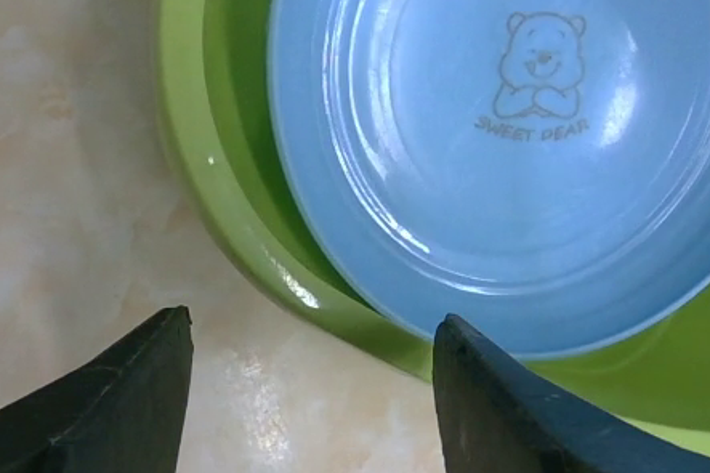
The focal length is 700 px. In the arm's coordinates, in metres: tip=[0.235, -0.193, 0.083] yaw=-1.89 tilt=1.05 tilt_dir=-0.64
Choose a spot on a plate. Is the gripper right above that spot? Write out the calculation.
Plate: pixel (552, 88)
Where the gripper would land: (306, 332)
Gap right in the picture ≈ 0.119 m
Gap up in the picture ≈ 0.083 m
Picture right, in the arm's axes = (cos(yaw), sin(yaw)) = (cos(-1.89), sin(-1.89)) = (-0.314, -0.949)
Picture up, in the arm's axes = (-sin(yaw), cos(yaw)) = (0.949, -0.314)
Move = gap right × picture right + gap up × picture up = 0.119 × (-0.314, -0.949) + 0.083 × (0.949, -0.314) = (0.041, -0.139) m
Target = tip + move = (0.235, -0.193) + (0.041, -0.139) = (0.276, -0.332) m
Length of the move = √(0.041² + (-0.139)²) = 0.145 m
Lined up (within 0.02 m)? 0.145 ≥ 0.02, so no
